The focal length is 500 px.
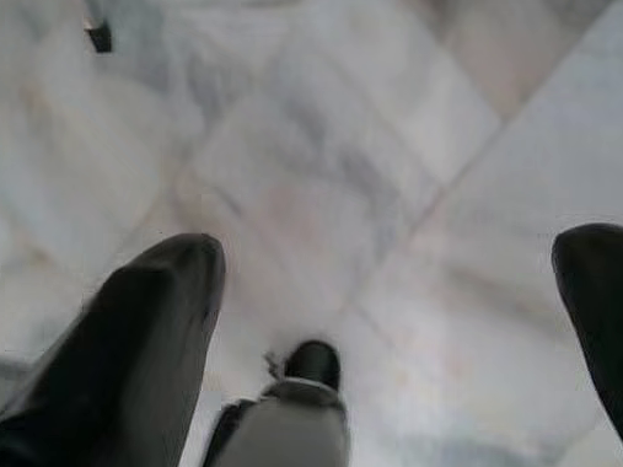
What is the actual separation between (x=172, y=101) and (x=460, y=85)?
0.374 m

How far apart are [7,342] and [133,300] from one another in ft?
2.391

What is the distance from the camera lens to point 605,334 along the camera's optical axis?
0.272ft

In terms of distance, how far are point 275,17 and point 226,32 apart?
0.222 ft

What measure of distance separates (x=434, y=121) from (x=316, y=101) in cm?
15.3

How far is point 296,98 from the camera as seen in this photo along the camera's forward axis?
652 mm

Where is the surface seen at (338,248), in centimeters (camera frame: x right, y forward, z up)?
(3.5, 63.7, -1.9)

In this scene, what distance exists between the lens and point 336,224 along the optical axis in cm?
63.9

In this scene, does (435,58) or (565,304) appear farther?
(435,58)

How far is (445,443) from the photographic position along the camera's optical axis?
24.16 inches

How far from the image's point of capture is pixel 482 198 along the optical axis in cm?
62.4

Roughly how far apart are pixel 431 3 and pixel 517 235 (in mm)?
316

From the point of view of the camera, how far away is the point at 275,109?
654 mm

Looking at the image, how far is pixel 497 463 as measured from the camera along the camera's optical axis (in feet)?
1.992

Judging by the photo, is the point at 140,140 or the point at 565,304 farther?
the point at 140,140

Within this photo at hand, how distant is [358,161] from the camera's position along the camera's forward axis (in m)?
0.641

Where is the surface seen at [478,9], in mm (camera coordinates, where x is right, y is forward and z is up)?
(213, 637, 286)

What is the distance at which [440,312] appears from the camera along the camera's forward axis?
0.621m

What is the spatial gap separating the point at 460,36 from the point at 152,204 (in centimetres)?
45.2

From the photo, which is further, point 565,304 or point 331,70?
point 331,70

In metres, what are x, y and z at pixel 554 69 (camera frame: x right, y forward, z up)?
(0.306, 0.624, 0.206)
